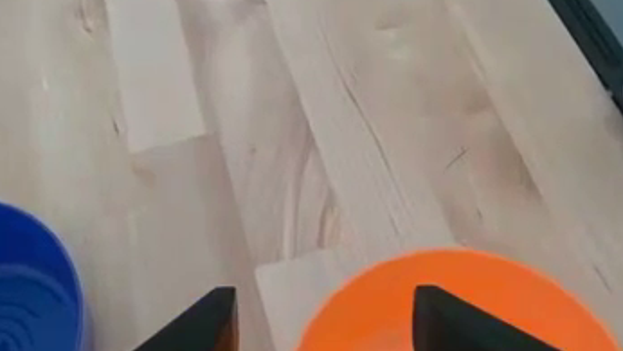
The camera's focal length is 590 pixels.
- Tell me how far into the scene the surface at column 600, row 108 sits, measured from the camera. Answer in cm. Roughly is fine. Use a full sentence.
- In camera coordinates, the surface at column 600, row 108 has a depth of 30 centimeters.
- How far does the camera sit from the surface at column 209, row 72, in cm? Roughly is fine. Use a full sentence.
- The camera is separated from the surface at column 209, row 72 by 32 centimeters.
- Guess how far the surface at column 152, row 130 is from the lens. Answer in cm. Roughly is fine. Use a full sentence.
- The surface at column 152, row 130 lies at roughly 30 centimeters from the camera.
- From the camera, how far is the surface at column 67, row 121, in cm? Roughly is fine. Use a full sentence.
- The camera sees the surface at column 67, row 121 at a depth of 31 centimeters.
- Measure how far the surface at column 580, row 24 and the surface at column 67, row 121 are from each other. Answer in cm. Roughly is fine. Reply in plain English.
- Straight-line distance, the surface at column 580, row 24 to the surface at column 67, row 121: 28 centimeters.
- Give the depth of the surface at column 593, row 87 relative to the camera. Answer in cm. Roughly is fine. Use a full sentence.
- The surface at column 593, row 87 lies at roughly 31 centimeters from the camera.
